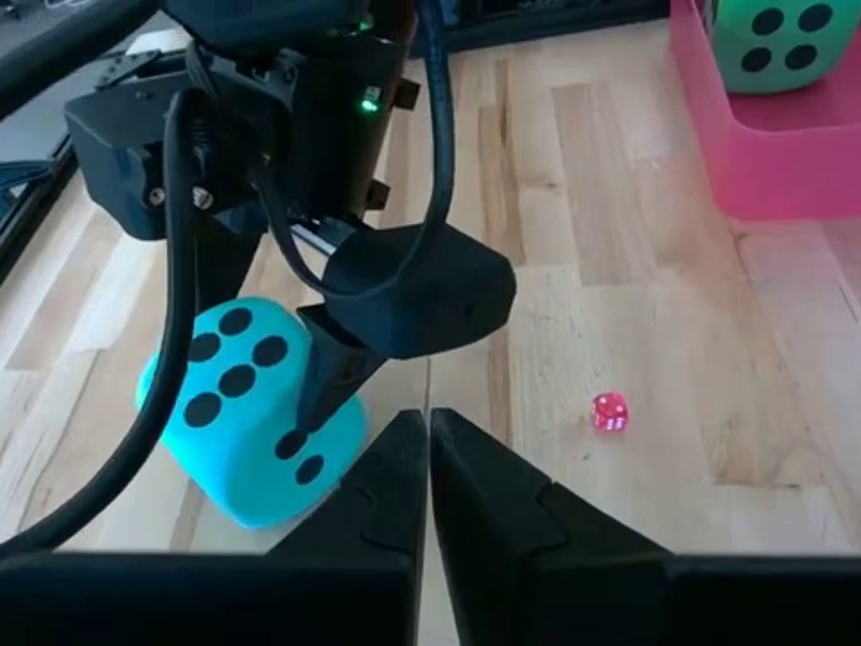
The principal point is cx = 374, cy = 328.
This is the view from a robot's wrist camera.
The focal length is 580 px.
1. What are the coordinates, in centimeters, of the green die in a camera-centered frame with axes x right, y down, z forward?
(26.3, -18.9, 37.5)
